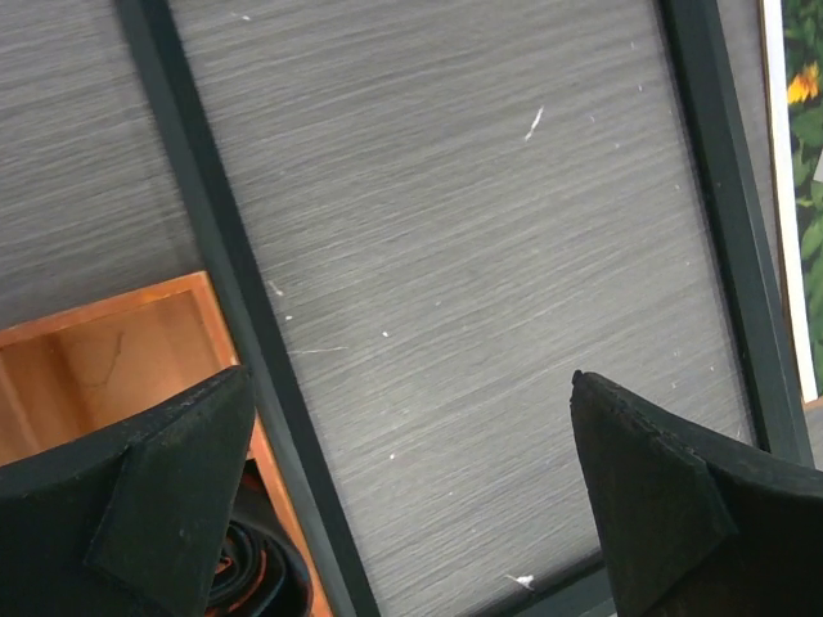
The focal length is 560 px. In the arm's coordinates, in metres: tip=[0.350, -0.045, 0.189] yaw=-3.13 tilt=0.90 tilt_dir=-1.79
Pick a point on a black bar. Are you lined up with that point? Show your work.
Black bar: pixel (691, 35)
Where the gripper would land if lowered straight down: (331, 341)
Gap right in the image ≈ 0.240 m
Gap up in the image ≈ 0.202 m
Image right, in the arm's axes = (cos(yaw), sin(yaw)) = (cos(-3.13), sin(-3.13)) = (-1.000, -0.012)
Image up, in the arm's axes = (-sin(yaw), cos(yaw)) = (0.012, -1.000)
Move = gap right × image right + gap up × image up = 0.240 × (-1.000, -0.012) + 0.202 × (0.012, -1.000) = (-0.238, -0.205) m
Goal = tip + move = (0.350, -0.045) + (-0.238, -0.205) = (0.112, -0.250) m
Length of the move = √((-0.238)² + (-0.205)²) = 0.314 m
Lined up (within 0.02 m)? 0.314 ≥ 0.02, so no
